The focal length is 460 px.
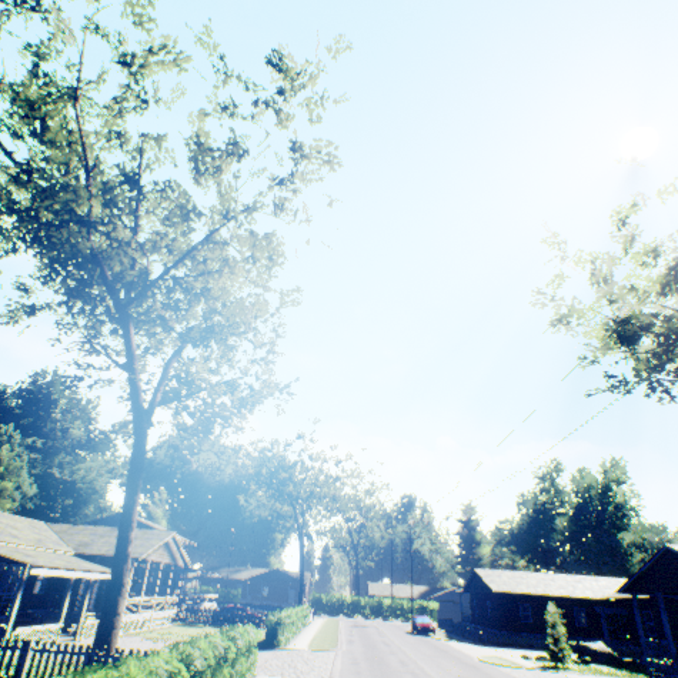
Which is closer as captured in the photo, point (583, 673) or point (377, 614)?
point (583, 673)

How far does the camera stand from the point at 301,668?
19.2m

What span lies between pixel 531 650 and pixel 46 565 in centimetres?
3817

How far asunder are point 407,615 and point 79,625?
6030cm

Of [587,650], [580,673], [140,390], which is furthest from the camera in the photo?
[587,650]

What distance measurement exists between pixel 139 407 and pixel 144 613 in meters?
21.5

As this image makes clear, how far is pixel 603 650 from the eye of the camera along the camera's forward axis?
3165 cm

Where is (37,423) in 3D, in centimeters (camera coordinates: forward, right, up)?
(5979, -4177, -1187)

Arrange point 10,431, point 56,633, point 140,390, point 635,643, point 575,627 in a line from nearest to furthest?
point 140,390, point 56,633, point 635,643, point 575,627, point 10,431

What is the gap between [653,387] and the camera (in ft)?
64.7

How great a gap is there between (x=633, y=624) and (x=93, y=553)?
39853 millimetres

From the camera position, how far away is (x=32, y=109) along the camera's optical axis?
14.9 metres

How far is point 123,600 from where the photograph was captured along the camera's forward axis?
1396 cm

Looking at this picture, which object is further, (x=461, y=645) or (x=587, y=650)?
(x=461, y=645)

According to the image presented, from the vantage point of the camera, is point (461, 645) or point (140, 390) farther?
point (461, 645)

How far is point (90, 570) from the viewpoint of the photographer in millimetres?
22494

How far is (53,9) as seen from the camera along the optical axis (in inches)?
540

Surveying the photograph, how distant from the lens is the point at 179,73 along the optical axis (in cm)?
1554

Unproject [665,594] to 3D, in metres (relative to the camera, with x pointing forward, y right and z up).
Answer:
(27.25, 19.42, -15.43)

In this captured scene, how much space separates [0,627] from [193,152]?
2090 cm

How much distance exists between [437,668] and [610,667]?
50.5 feet

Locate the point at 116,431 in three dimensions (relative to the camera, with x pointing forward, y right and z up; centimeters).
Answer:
(6905, -3540, -1496)

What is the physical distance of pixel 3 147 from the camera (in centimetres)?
1672
